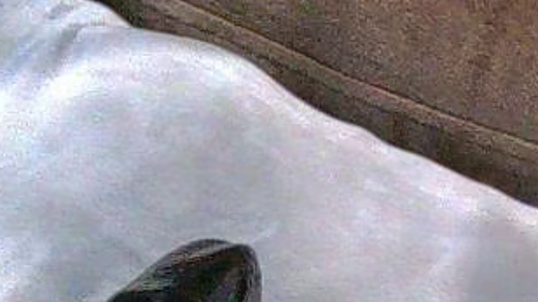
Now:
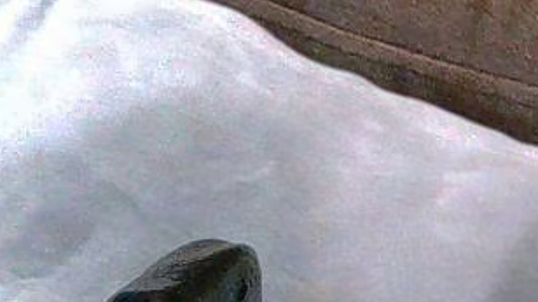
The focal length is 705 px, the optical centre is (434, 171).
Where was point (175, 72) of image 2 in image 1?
[185, 128]
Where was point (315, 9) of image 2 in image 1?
[321, 54]
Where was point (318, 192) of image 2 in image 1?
[319, 255]
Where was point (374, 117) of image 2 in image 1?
[376, 182]
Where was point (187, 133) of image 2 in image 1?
[195, 191]
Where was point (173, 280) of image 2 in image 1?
on the gripper
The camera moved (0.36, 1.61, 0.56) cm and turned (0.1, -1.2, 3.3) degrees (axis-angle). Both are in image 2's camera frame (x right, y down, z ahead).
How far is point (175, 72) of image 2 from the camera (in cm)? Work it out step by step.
Same point in image 1: (185, 128)
Lens distortion: small
Without the rotation = (185, 128) rotated by (-0.1, 1.2, -3.3) degrees = (199, 143)
Parallax in y = 143 - 72 = 71 px
Pixels from centre = 143 - 171 = -28 px
Depth = (focal length * move down - pixels from centre * move ahead) / parallax = (705 * 1.61 - (-28) * 0.56) / 71 = (1135.05 - (-15.68)) / 71 = 1150.73 / 71 = 16.2 cm
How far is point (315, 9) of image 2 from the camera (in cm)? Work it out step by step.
Same point in image 1: (321, 54)
Lens distortion: small
Without the rotation = (321, 54) rotated by (-0.1, 1.2, -3.3) degrees = (330, 62)
Parallax in y = 62 - 9 = 53 px
Pixels from centre = 62 - 171 = -109 px
Depth = (focal length * move down - pixels from centre * move ahead) / parallax = (705 * 1.61 - (-109) * 0.56) / 53 = (1135.05 - (-61.04)) / 53 = 1196.09 / 53 = 22.6 cm
